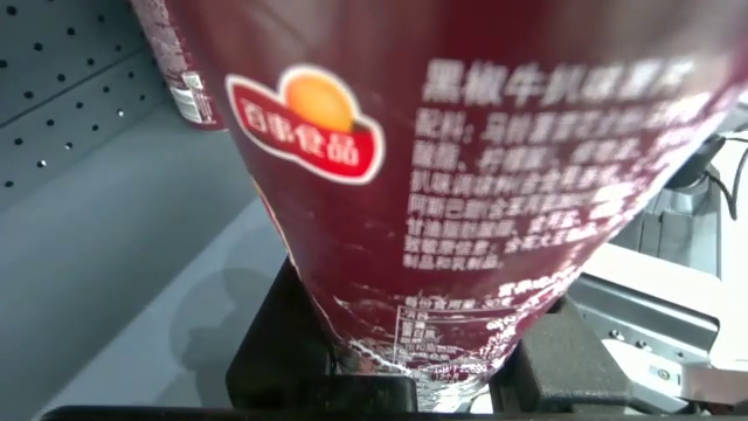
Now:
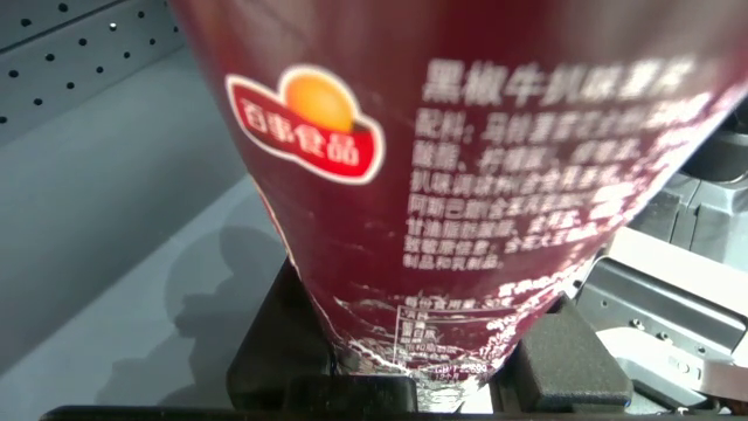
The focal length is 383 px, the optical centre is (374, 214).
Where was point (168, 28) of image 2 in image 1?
[157, 83]
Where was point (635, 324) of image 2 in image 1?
[614, 335]
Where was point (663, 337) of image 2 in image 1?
[642, 345]
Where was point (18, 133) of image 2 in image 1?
[20, 194]
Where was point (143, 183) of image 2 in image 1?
[140, 234]
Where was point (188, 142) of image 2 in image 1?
[181, 192]
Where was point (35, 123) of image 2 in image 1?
[36, 183]
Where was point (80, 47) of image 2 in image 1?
[77, 110]
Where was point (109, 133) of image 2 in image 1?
[106, 188]
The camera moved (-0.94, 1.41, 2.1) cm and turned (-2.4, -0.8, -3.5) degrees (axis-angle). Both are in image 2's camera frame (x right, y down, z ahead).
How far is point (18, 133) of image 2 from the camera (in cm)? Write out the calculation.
In image 1: (20, 194)
Lens distortion: small
With the camera's turn undone = (20, 194) rotated by (2.4, 0.8, 3.5) degrees = (31, 157)
Disparity in y = 157 - 133 = 24 px
Pixels from centre = 157 - 214 = -57 px
Depth = (focal length · move down - pixels from centre · move ahead) / disparity = (383 · 1.41 - (-57) · 2.1) / 24 = (540.03 - (-119.7)) / 24 = 659.73 / 24 = 27.5 cm
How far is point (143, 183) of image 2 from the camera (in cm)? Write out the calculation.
In image 1: (140, 234)
Lens distortion: small
With the camera's turn undone = (140, 234) rotated by (2.4, 0.8, 3.5) degrees = (147, 204)
Disparity in y = 204 - 183 = 21 px
Pixels from centre = 204 - 214 = -10 px
Depth = (focal length · move down - pixels from centre · move ahead) / disparity = (383 · 1.41 - (-10) · 2.1) / 21 = (540.03 - (-21)) / 21 = 561.03 / 21 = 26.7 cm
